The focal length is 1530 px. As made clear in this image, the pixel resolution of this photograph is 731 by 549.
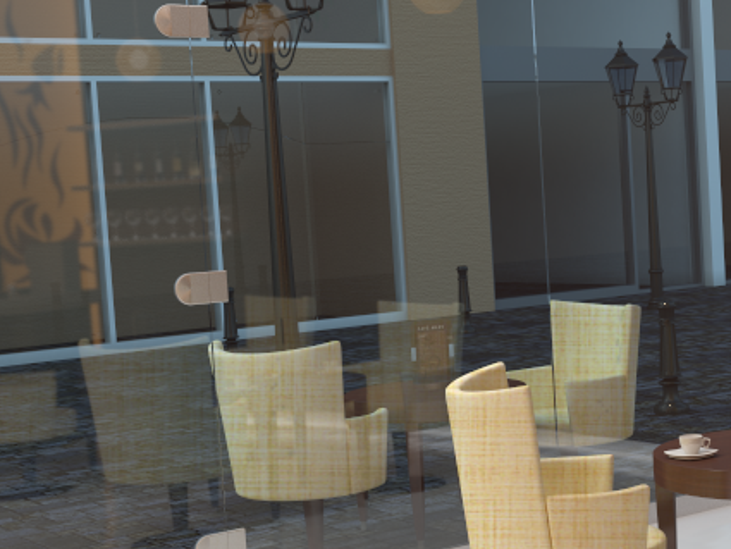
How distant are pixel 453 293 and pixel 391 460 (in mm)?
754

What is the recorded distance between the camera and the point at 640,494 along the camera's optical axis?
456cm

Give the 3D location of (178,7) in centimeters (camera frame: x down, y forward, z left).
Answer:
(-99, 582, 69)

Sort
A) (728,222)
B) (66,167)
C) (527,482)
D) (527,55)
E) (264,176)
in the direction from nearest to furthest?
(527,482)
(66,167)
(264,176)
(527,55)
(728,222)

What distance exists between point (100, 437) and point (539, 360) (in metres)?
2.03

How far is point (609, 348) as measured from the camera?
6937 millimetres

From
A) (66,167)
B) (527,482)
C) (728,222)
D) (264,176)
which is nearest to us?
(527,482)

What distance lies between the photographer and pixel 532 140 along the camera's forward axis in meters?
6.70

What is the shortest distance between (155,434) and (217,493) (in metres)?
0.35

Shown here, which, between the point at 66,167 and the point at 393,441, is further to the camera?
the point at 393,441

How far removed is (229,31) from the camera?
5934 mm

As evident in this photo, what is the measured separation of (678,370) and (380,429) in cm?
168

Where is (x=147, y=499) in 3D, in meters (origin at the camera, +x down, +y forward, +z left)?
(0.84, 5.77, 0.80)

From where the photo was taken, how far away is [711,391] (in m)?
7.28

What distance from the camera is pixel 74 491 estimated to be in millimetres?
5625

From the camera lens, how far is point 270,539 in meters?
6.04

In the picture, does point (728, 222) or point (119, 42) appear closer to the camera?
point (119, 42)

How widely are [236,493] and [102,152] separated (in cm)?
139

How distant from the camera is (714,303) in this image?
728cm

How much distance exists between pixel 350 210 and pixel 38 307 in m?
1.32

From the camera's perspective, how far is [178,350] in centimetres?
583

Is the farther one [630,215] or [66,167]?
[630,215]

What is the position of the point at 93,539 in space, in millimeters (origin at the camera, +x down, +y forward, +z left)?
(963, 5664, 978)
